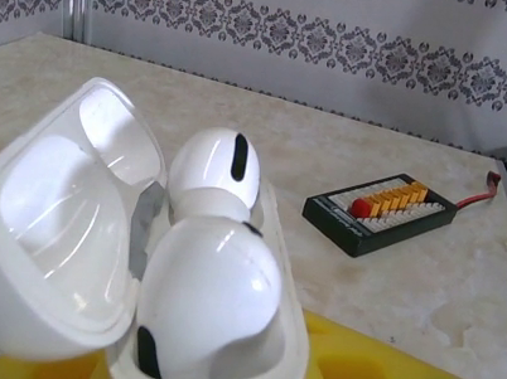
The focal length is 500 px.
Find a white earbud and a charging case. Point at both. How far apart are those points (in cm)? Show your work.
White earbud: at (208, 297), depth: about 5.2 cm
Charging case: at (43, 247), depth: about 5.4 cm
Difference in the image plane: about 1.9 cm
Depth difference = 5.4 - 5.2 = 0.2 cm
Total distance = sqrt(difference in the image plane^2 + depth difference^2) = sqrt(1.9^2 + 0.2^2) = 1.9 cm
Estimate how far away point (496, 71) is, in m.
0.676
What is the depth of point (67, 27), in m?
0.878
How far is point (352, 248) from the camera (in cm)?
41.1
